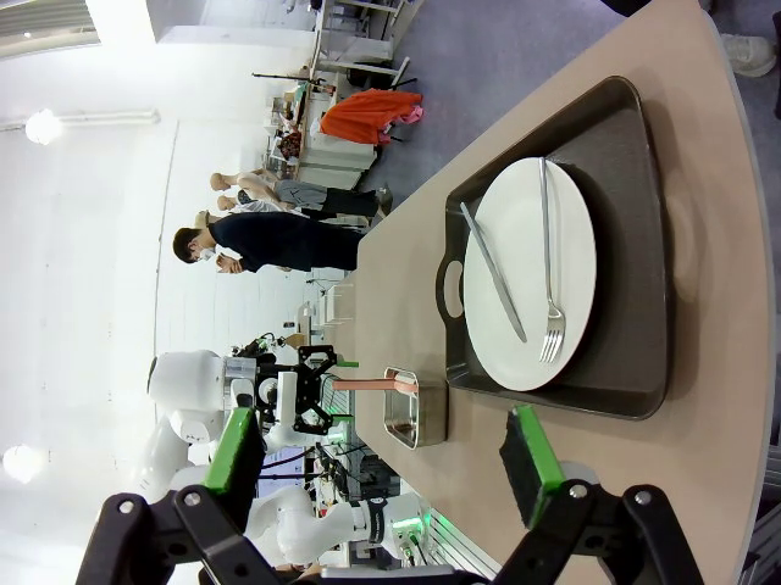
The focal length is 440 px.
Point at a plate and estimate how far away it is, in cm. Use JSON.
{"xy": [508, 216], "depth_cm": 52.1}
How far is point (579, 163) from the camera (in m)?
0.411
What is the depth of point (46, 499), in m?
3.536
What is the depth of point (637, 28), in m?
0.314
